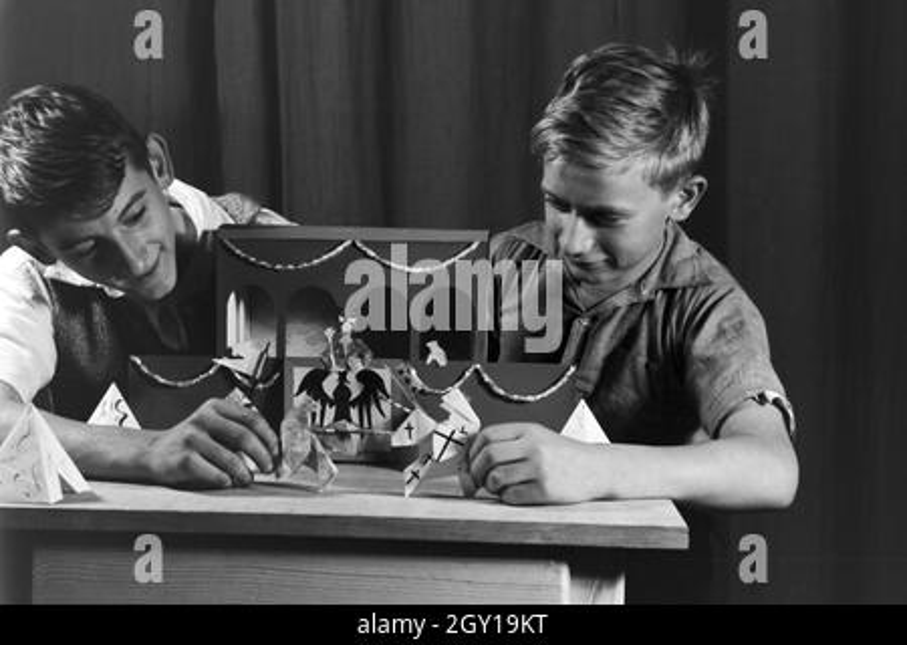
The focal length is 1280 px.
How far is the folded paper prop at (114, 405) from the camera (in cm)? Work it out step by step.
Edge pixels: (87, 421), (138, 421)
Actual size ≈ 5.3 cm
Apparent size = 138 - 87 = 51 px
Distance from the camera = focal length · actual size / apparent size = 1280 · 5.3 / 51 = 133.0 cm
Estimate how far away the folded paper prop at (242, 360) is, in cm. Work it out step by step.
Edge pixels: (213, 359), (267, 358)
Actual size ≈ 5.6 cm
Apparent size = √((267 - 213)² + (359 - 358)²) = 54 px
Distance from the camera = focal length · actual size / apparent size = 1280 · 5.6 / 54 = 132.7 cm
